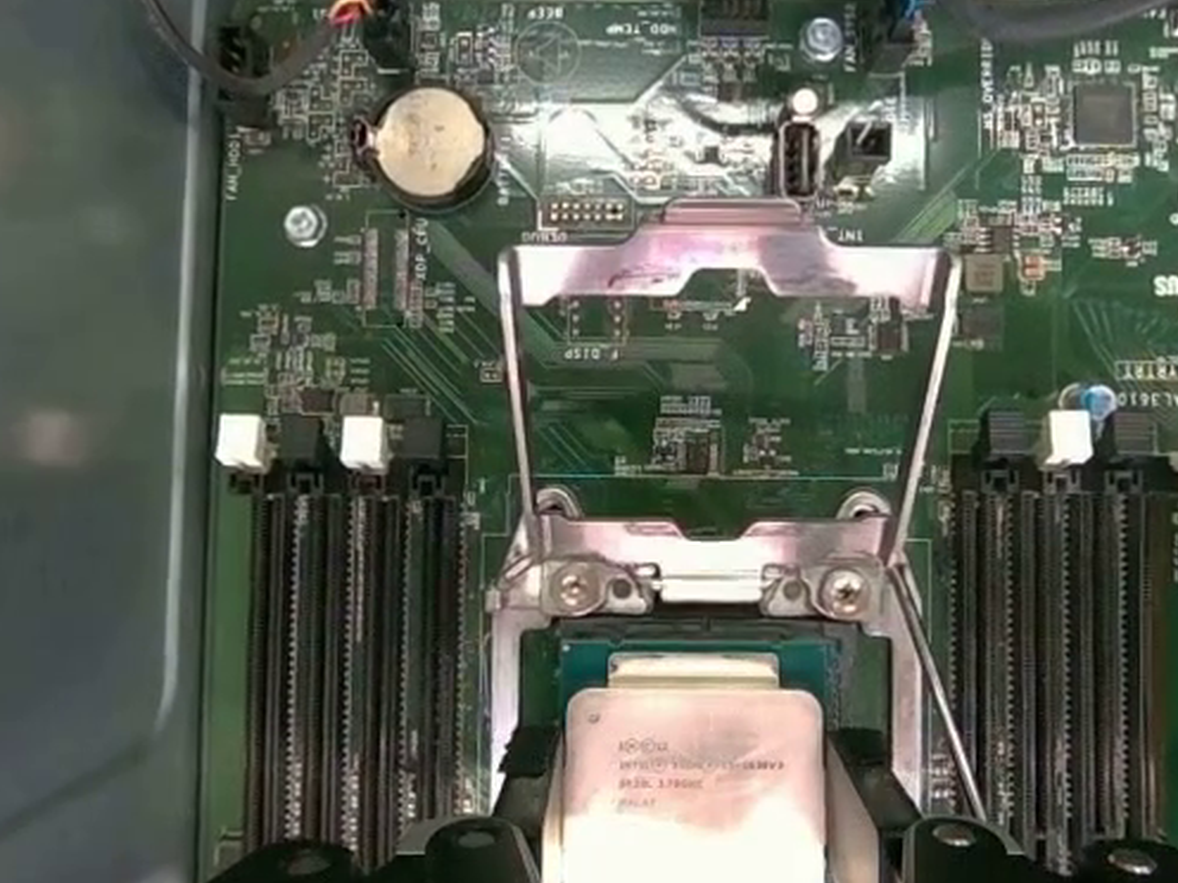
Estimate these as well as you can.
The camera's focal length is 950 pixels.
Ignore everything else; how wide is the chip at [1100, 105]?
1 centimetre
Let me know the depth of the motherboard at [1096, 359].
17 centimetres
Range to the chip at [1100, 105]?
17 centimetres
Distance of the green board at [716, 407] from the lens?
17 centimetres
